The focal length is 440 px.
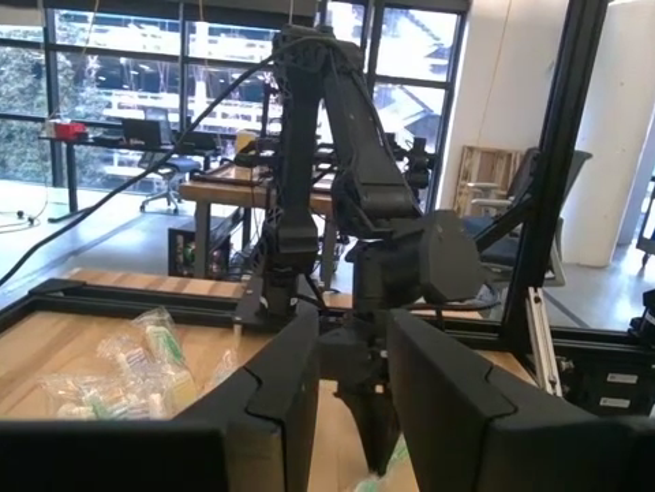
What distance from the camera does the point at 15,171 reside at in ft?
14.698

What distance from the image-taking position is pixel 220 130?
4.088 m

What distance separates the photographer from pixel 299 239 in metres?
0.616

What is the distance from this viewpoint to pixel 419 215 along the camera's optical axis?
17.67 inches

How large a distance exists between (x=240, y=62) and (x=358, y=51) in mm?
4131

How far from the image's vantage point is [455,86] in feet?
13.083

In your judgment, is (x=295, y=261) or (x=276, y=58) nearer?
(x=276, y=58)

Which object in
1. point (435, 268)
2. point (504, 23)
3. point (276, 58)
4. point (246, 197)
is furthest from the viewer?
point (504, 23)

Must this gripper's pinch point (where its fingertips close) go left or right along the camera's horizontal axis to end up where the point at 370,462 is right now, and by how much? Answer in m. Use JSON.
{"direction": "right", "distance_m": 0.032}

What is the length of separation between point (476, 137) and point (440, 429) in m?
4.329

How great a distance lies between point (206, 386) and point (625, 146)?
433.5 cm

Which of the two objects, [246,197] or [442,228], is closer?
[442,228]

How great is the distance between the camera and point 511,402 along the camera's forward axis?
0.063 meters

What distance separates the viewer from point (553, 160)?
1.994 feet

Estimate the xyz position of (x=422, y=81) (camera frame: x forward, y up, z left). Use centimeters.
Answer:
(401.0, 148.4, -85.4)

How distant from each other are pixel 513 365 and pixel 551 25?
418.6cm

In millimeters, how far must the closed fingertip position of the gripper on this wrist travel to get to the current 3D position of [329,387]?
459

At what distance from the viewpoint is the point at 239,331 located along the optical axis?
25.70 inches

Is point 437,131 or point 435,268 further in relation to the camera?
point 437,131

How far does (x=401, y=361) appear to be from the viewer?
0.092 metres

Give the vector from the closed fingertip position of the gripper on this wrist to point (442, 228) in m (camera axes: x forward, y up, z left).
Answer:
(0.255, 0.034, -0.087)

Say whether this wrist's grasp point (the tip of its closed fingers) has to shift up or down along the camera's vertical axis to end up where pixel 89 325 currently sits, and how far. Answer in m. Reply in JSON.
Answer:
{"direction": "down", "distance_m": 0.095}

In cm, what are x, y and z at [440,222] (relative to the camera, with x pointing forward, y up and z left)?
(36.5, 2.0, -9.2)

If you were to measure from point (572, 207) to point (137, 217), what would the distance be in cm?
409.9

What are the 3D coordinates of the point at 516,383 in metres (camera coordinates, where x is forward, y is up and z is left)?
(0.069, -0.021, -0.029)

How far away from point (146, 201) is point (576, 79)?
4.375 meters

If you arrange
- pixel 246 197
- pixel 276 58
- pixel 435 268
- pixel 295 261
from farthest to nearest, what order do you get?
pixel 246 197 → pixel 295 261 → pixel 276 58 → pixel 435 268
